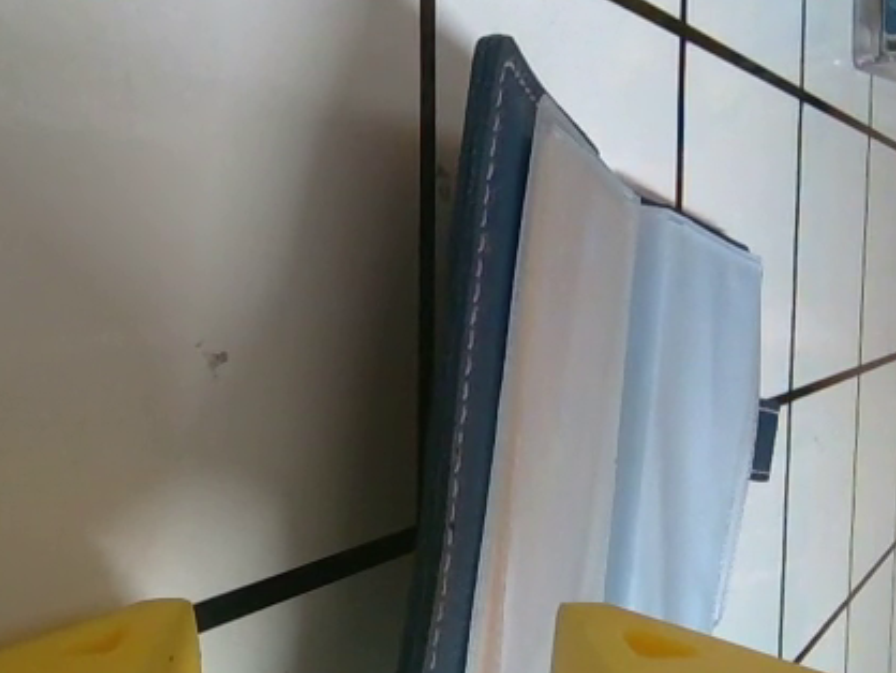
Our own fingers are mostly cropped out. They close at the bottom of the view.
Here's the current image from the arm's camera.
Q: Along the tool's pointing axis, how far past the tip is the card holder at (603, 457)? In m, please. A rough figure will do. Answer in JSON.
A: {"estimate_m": 0.06}
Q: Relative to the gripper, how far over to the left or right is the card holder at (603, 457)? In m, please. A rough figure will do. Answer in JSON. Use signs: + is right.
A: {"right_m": 0.04}
